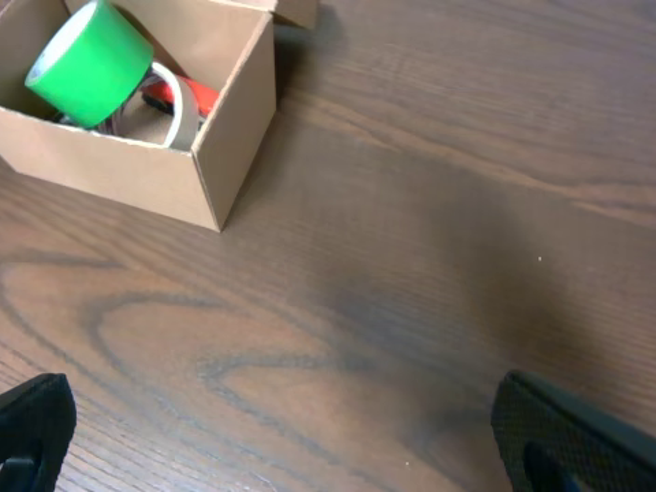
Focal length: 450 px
Suppose you trimmed away the right half of the picture. Would most of the green tape roll @ 88,70 remain?
Answer:
yes
If something struck the green tape roll @ 88,70 on its right as seen in the photo, would the green tape roll @ 88,70 move toward the edge or the middle of the frame?
Answer:
the edge
